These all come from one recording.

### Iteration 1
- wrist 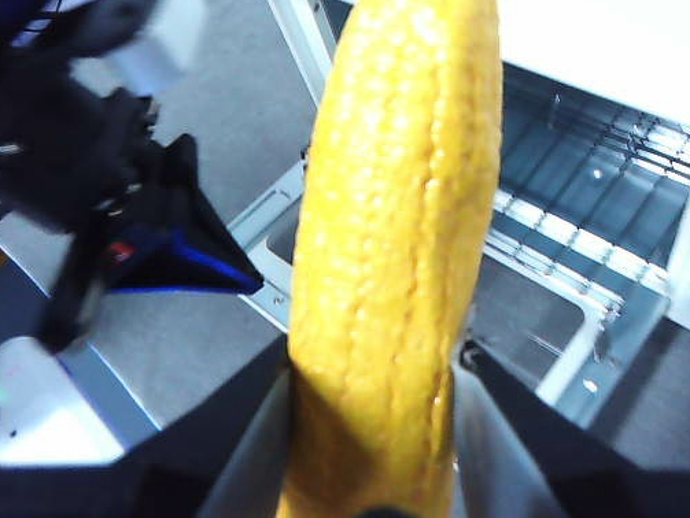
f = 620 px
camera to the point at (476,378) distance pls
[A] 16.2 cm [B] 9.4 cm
[B] 9.4 cm
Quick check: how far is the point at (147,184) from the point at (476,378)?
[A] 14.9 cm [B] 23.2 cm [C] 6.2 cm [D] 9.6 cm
[B] 23.2 cm
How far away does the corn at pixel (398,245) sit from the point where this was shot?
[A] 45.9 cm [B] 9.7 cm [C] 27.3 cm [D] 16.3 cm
[B] 9.7 cm

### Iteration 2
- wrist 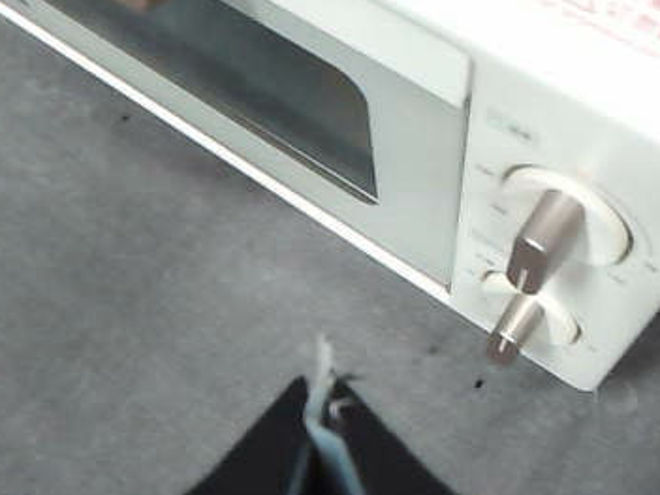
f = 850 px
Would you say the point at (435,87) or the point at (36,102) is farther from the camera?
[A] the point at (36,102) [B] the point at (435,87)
[A] the point at (36,102)
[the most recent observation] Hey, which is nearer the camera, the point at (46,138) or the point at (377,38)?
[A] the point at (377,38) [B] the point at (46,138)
[A] the point at (377,38)
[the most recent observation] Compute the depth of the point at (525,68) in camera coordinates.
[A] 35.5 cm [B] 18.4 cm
[B] 18.4 cm

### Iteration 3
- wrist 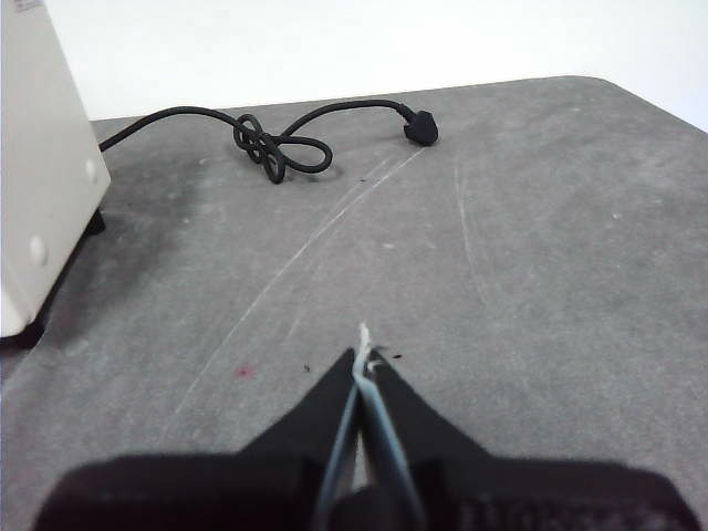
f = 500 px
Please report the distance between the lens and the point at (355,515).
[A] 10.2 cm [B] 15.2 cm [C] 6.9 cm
[A] 10.2 cm
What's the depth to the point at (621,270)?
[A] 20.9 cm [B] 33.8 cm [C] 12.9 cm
[B] 33.8 cm
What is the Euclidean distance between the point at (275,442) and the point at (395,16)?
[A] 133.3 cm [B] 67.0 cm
[B] 67.0 cm
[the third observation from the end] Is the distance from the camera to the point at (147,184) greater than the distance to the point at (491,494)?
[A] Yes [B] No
[A] Yes
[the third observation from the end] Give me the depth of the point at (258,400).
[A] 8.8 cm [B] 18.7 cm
[A] 8.8 cm
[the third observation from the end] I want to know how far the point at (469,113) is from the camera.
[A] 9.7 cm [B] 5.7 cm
[A] 9.7 cm
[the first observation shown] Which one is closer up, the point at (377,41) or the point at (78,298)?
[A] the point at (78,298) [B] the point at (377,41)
[B] the point at (377,41)
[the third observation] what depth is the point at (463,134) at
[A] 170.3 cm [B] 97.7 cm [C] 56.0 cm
[C] 56.0 cm
